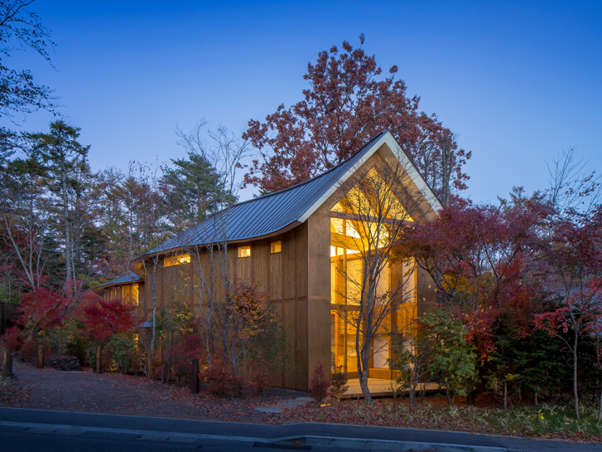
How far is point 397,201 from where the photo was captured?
42.8 feet

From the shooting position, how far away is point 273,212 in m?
15.4

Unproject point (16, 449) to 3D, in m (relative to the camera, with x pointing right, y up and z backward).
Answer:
(-4.08, -3.19, -7.09)

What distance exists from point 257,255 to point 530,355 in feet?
26.7

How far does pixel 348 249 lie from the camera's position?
1532 cm

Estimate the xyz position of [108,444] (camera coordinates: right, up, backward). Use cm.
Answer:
(-296, -337, -759)

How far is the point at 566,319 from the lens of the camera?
35.3 feet

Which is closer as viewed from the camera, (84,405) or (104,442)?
(104,442)

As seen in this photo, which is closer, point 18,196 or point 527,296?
point 527,296

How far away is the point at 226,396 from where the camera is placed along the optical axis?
12250 millimetres

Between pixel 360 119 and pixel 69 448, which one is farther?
pixel 360 119

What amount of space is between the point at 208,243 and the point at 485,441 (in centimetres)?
982

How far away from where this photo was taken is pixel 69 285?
2245cm

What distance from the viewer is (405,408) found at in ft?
35.5

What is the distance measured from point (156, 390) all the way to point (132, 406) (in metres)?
2.85

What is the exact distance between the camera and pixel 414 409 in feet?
35.4

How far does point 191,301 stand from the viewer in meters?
17.1

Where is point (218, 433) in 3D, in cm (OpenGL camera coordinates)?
(-141, -353, -837)

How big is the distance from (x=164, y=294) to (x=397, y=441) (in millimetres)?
13715

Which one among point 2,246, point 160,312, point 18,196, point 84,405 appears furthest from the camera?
point 2,246

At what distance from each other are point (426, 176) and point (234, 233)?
1472 cm

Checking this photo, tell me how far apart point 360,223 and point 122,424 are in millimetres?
7657

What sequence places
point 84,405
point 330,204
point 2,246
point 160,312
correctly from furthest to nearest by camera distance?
point 2,246 → point 160,312 → point 330,204 → point 84,405
